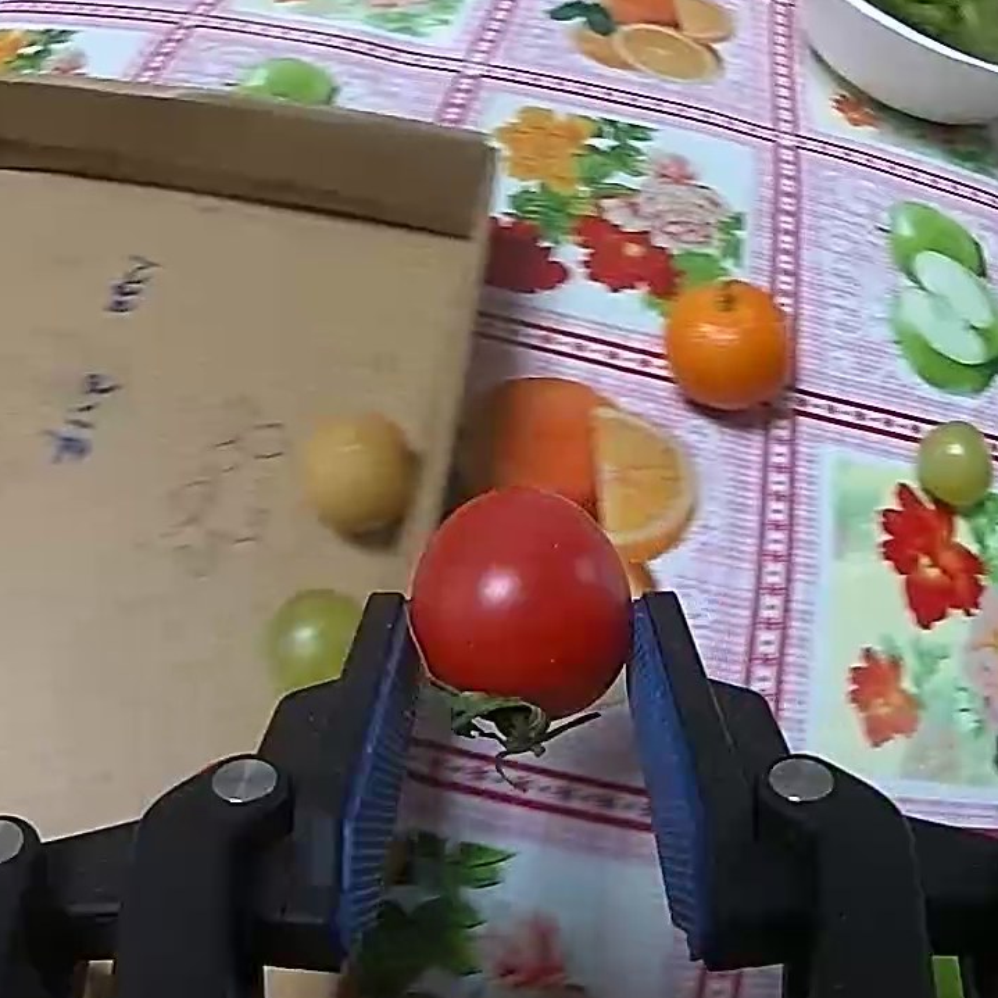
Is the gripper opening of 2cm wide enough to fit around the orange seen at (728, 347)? No.
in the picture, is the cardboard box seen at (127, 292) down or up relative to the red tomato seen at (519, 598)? Up.
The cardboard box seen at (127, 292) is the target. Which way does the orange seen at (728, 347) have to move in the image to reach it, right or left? Left.
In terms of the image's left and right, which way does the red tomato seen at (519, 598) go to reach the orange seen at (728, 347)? Right.
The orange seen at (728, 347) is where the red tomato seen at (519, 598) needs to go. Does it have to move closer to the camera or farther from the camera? Farther.
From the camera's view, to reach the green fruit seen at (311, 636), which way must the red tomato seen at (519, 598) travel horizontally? Left.
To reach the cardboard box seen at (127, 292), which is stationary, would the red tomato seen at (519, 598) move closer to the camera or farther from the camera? Farther.
